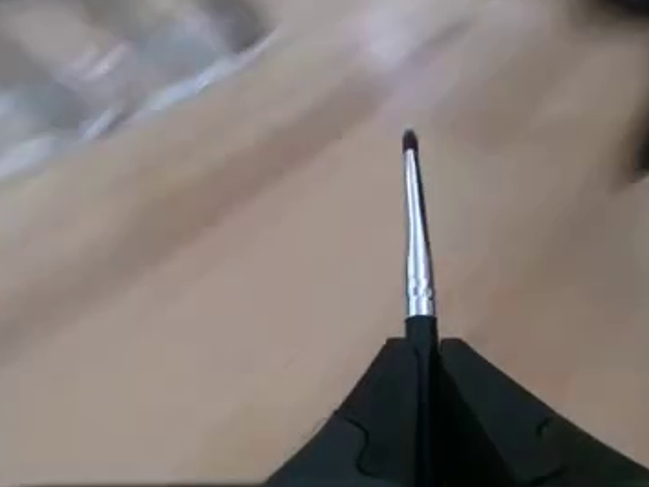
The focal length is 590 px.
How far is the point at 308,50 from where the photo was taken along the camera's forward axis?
14.41 inches

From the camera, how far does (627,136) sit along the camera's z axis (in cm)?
30.5

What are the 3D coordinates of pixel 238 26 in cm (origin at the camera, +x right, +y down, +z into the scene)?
(-5.3, -13.7, 38.7)

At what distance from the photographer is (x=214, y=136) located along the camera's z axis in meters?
0.30

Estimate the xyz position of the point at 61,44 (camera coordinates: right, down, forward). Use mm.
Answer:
(-152, -115, 362)

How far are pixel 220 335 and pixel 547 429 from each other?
0.496 feet

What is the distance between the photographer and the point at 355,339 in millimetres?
204

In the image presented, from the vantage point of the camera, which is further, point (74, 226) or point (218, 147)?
point (218, 147)

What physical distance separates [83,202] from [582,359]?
0.21 m

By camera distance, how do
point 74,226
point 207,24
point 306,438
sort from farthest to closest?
point 207,24 > point 74,226 > point 306,438

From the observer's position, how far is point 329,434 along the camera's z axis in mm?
69

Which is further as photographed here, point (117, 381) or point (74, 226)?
point (74, 226)

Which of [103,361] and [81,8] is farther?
[81,8]

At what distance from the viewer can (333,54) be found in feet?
1.20

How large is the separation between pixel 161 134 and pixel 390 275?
14.0 centimetres

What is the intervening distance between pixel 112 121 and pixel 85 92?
0.03m

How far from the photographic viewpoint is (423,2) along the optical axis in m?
0.43

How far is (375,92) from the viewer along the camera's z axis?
33.0cm

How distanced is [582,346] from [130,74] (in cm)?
27.1

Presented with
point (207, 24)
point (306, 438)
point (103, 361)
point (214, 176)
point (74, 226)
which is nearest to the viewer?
point (306, 438)

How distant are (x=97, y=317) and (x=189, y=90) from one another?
159 millimetres

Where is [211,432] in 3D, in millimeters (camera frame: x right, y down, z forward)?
(-34, 57, 179)

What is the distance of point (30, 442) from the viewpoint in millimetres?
177
